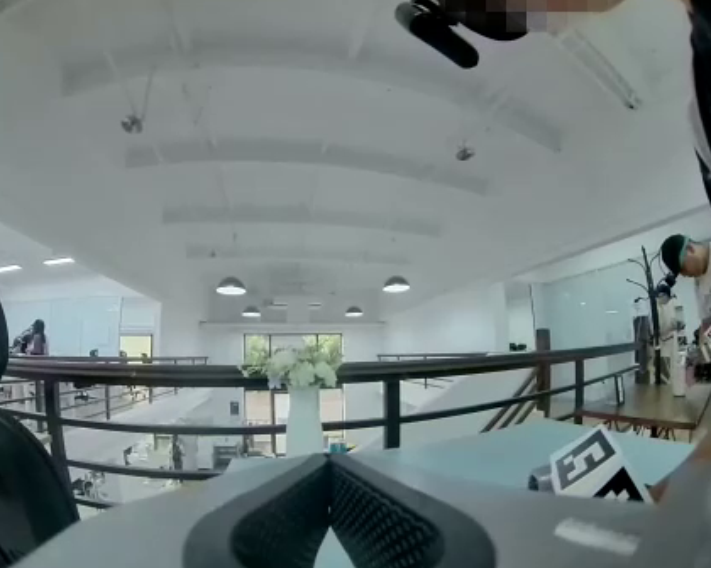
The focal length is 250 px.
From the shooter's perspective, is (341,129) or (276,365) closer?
(276,365)

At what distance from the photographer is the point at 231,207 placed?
4199 mm

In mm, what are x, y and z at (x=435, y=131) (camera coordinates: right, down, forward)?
(1032, -1954, 3097)

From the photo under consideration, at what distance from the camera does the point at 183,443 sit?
4.70m

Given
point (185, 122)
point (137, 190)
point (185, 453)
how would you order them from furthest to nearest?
point (185, 453) > point (137, 190) > point (185, 122)

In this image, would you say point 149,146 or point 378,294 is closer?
point 149,146

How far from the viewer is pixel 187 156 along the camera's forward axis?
2.96 m

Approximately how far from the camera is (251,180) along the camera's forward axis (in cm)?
366.4

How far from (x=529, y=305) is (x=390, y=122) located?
14.136 feet

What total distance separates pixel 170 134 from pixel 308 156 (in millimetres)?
1804

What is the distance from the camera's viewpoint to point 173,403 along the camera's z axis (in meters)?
3.81

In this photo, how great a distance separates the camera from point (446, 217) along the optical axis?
496.1cm

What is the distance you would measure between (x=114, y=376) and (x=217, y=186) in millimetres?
3784

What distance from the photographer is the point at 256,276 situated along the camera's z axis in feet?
19.13

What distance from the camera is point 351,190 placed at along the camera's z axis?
4.16 metres

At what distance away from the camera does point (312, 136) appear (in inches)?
122.38

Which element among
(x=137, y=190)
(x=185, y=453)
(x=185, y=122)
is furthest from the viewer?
(x=185, y=453)

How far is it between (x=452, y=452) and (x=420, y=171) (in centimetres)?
393.3

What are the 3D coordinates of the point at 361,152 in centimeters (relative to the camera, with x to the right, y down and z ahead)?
(10.7, -181.3, 346.6)

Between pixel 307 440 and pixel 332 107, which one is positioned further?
pixel 332 107

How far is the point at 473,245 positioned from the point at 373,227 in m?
2.08

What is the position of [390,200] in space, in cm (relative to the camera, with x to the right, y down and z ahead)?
(60.5, -145.1, 446.2)

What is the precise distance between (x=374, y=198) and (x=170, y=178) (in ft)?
10.67
